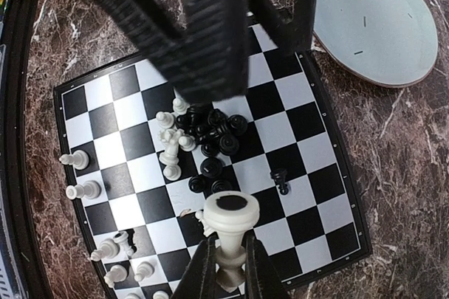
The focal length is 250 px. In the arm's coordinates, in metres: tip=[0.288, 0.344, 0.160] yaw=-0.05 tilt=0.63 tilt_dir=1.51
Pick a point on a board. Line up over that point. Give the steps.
Board: pixel (311, 229)
Going straight down, the gripper lands at: (229, 203)
Gap right in the image ≈ 0.077 m
Gap up in the image ≈ -0.026 m
Image right, in the arm's axes = (cos(yaw), sin(yaw)) = (cos(-0.05), sin(-0.05)) = (0.999, -0.050)
Image up, in the arm's axes = (-sin(yaw), cos(yaw)) = (0.050, 0.999)
Move = gap right × image right + gap up × image up = 0.077 × (0.999, -0.050) + (-0.026) × (0.050, 0.999) = (0.076, -0.030) m
Target = tip + move = (0.288, 0.344) + (0.076, -0.030) = (0.364, 0.314) m
Distance to move = √(0.076² + (-0.030)²) = 0.082 m
Lined up before moving (within 0.02 m)? 0.082 ≥ 0.02, so no
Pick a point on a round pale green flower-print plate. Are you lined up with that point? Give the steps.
Round pale green flower-print plate: pixel (374, 23)
Going straight down, the gripper lands at: (229, 203)
Gap right in the image ≈ 0.179 m
Gap up in the image ≈ 0.199 m
Image right, in the arm's axes = (cos(yaw), sin(yaw)) = (cos(-0.05), sin(-0.05)) = (0.999, -0.050)
Image up, in the arm's axes = (-sin(yaw), cos(yaw)) = (0.050, 0.999)
Move = gap right × image right + gap up × image up = 0.179 × (0.999, -0.050) + 0.199 × (0.050, 0.999) = (0.189, 0.190) m
Target = tip + move = (0.288, 0.344) + (0.189, 0.190) = (0.477, 0.534) m
Distance to move = √(0.189² + 0.190²) = 0.268 m
Lined up (within 0.02 m)? 0.268 ≥ 0.02, so no
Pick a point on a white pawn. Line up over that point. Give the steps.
White pawn: pixel (77, 159)
Going straight down, the gripper lands at: (229, 203)
Gap right in the image ≈ -0.147 m
Gap up in the image ≈ 0.038 m
Image right, in the arm's axes = (cos(yaw), sin(yaw)) = (cos(-0.05), sin(-0.05)) = (0.999, -0.050)
Image up, in the arm's axes = (-sin(yaw), cos(yaw)) = (0.050, 0.999)
Move = gap right × image right + gap up × image up = -0.147 × (0.999, -0.050) + 0.038 × (0.050, 0.999) = (-0.145, 0.045) m
Target = tip + move = (0.288, 0.344) + (-0.145, 0.045) = (0.143, 0.389) m
Distance to move = √((-0.145)² + 0.045²) = 0.152 m
Lined up before moving (within 0.02 m)? 0.152 ≥ 0.02, so no
